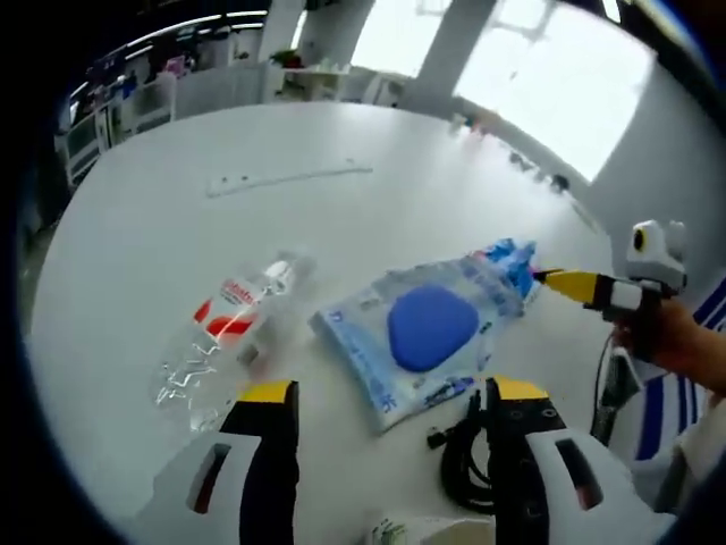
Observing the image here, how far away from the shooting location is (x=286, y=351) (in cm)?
18.0

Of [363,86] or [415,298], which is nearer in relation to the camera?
[415,298]

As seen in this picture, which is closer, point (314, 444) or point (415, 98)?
point (314, 444)

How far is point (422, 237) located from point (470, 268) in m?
0.08

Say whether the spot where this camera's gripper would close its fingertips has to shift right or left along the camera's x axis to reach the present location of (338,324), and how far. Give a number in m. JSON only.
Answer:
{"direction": "left", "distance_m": 0.034}

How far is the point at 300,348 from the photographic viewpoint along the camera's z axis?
186mm

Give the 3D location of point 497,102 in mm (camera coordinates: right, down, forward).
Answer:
(1115, -1773, 1734)

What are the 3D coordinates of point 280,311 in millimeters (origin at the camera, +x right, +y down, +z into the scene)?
(-75, 23, 160)

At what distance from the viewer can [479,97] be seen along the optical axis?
72.53 inches

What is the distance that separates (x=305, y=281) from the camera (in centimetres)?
22.9

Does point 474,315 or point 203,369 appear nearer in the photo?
point 203,369

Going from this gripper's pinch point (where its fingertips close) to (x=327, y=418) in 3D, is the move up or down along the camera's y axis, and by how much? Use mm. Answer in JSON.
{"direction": "down", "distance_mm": 54}

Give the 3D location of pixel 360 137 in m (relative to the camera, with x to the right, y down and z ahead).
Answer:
(-0.064, -0.350, 0.519)

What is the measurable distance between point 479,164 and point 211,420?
86.6cm

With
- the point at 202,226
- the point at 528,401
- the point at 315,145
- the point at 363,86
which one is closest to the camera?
the point at 528,401

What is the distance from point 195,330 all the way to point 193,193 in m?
0.27

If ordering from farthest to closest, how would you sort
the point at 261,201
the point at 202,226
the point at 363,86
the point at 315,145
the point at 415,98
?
the point at 415,98 > the point at 363,86 > the point at 315,145 > the point at 261,201 > the point at 202,226

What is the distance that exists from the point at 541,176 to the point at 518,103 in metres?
1.28

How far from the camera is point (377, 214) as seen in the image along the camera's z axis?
32.9 cm

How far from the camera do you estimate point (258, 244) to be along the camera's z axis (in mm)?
237

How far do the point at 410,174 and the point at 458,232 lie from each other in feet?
0.57

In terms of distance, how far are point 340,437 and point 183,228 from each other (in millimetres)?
291

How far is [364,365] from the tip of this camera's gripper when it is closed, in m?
0.06

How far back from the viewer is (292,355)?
179mm

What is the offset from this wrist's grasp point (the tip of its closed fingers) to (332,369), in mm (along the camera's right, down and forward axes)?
(-41, 22, 59)

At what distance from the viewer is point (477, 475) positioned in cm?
14.4

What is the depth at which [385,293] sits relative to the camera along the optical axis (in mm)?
231
